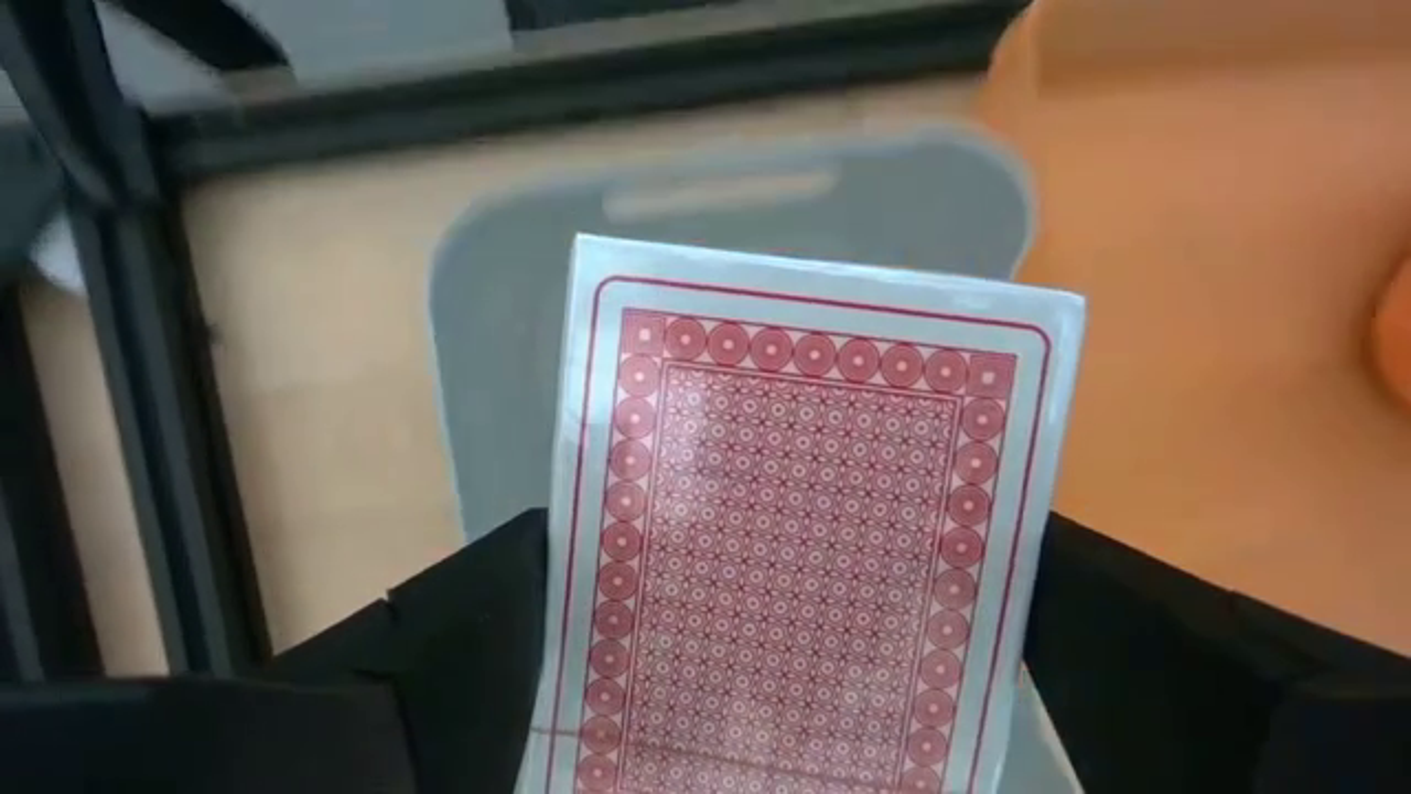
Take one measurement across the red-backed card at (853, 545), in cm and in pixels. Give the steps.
True size ≈ 6.2 cm
Endpoints: (551, 514), (1033, 565)
Size in pixels = √((1033 − 551)² + (565 − 514)²) = 485 px
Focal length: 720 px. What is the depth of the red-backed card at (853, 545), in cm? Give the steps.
Distance from the camera = focal length × true size ÷ size in pixels = 720 × 6.2 ÷ 485 = 9.2 cm
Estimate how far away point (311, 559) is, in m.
0.237
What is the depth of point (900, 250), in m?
0.198
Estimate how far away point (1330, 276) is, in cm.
24.5
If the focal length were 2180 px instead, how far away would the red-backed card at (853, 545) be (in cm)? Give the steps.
Distance from the camera = focal length × true size ÷ size in pixels = 2180 × 6.2 ÷ 485 = 27.9 cm
